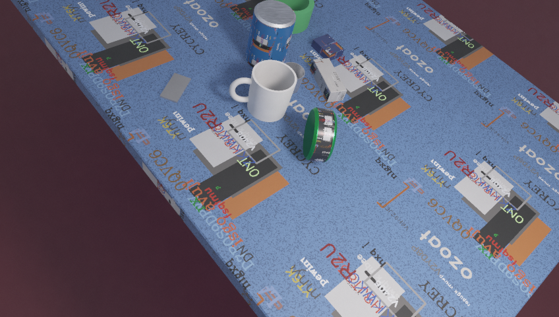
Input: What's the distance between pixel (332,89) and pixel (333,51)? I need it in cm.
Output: 11.7
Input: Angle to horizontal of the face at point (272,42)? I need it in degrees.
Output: 90
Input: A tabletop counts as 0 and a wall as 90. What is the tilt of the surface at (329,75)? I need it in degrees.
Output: 0
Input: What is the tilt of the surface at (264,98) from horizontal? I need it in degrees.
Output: 88
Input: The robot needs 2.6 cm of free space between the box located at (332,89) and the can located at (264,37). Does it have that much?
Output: Yes
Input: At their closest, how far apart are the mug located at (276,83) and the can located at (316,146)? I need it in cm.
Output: 4.2
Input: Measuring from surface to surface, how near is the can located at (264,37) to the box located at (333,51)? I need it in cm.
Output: 7.5
